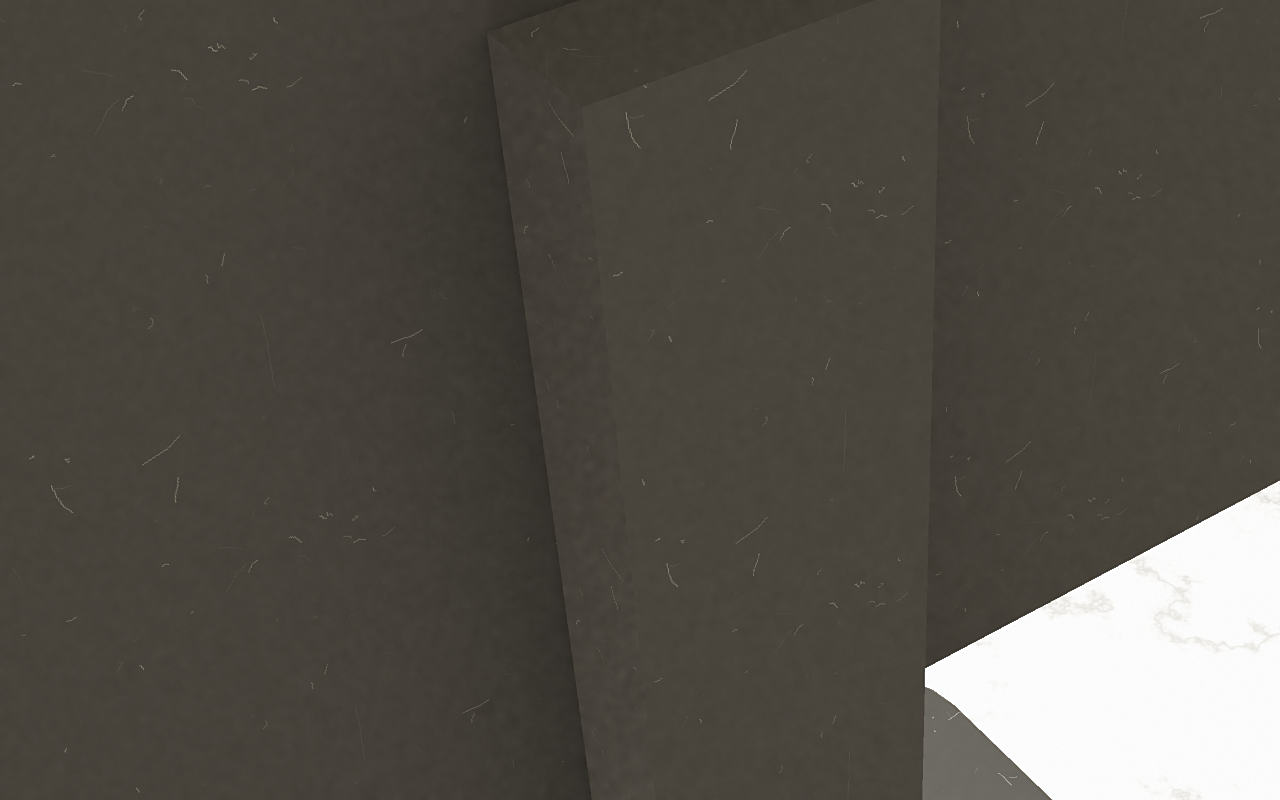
The camera sees point column 364, row 530 at a depth of 28.9 centimeters.
Of point column 867, row 478 and point column 1200, row 514, the one nearer the lens is point column 867, row 478.
The distance from the camera to point column 1218, row 62 is 33.8 centimeters.
In this image, the depth of point column 931, row 689 is roughly 52.1 centimeters.
The scene depth at point column 924, row 788 is 49.3 centimeters.
Point column 486, row 789 sits 33.4 centimeters from the camera.
Point column 1200, row 514 and point column 924, row 788 sit about 12.0 centimeters from each other.
